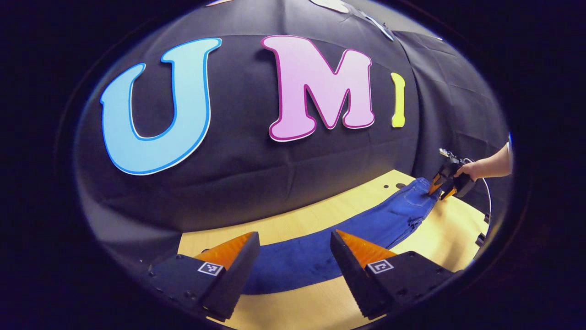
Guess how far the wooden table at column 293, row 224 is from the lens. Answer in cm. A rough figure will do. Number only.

45

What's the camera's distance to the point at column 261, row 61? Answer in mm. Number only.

218

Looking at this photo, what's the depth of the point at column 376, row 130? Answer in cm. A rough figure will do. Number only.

44

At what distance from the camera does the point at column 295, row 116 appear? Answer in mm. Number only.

306

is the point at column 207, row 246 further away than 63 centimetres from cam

no

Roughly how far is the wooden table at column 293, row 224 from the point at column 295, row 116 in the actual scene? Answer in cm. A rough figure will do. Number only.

37

